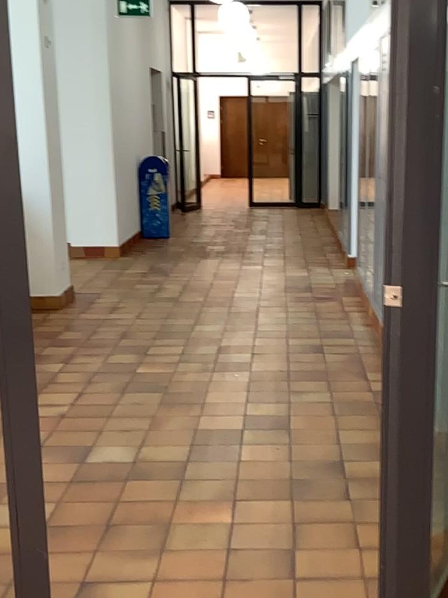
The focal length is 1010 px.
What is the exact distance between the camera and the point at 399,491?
2584 millimetres

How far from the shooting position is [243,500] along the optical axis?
4218 millimetres

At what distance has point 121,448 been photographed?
16.2ft

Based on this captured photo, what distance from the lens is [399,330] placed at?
2.54 meters

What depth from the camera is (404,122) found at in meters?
2.44

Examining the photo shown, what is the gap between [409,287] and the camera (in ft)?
8.24

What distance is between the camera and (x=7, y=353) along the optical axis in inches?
104

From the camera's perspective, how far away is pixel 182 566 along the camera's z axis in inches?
142
